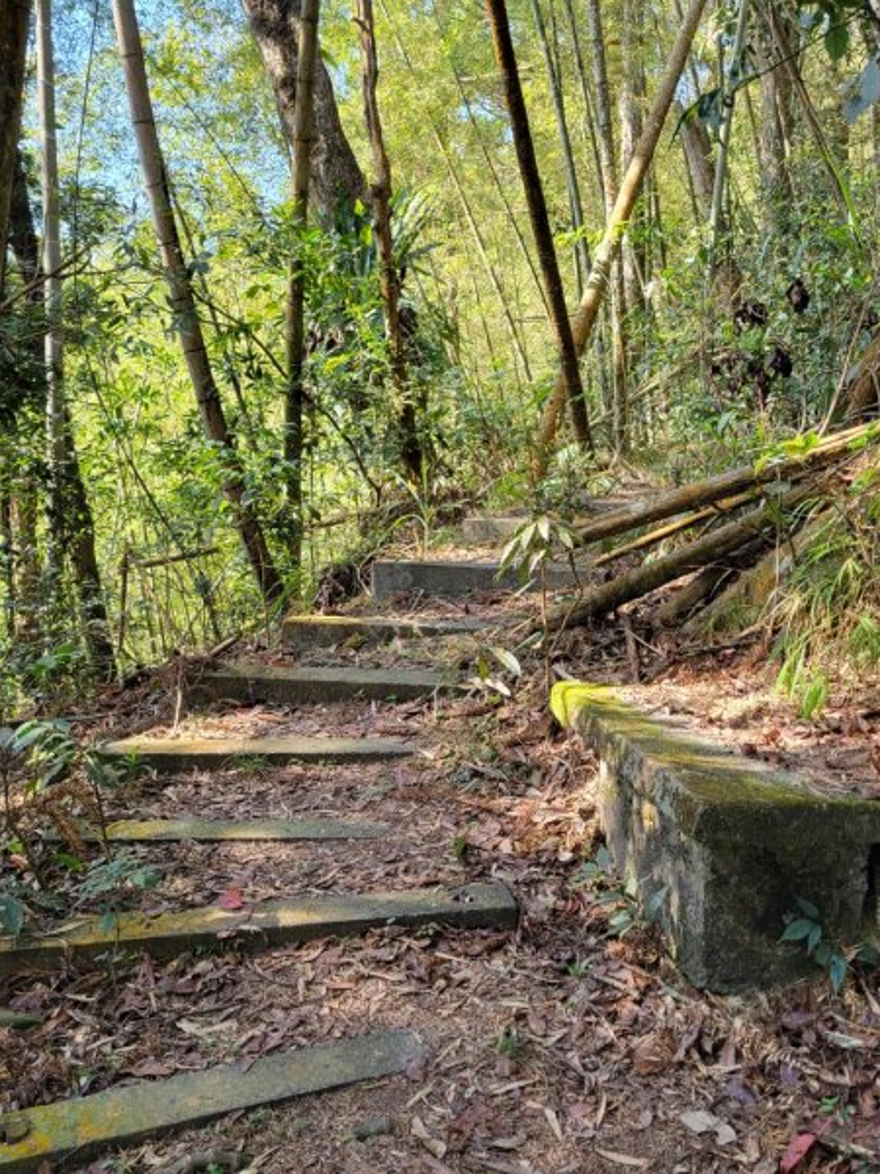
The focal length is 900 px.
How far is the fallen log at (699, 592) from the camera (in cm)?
312.7
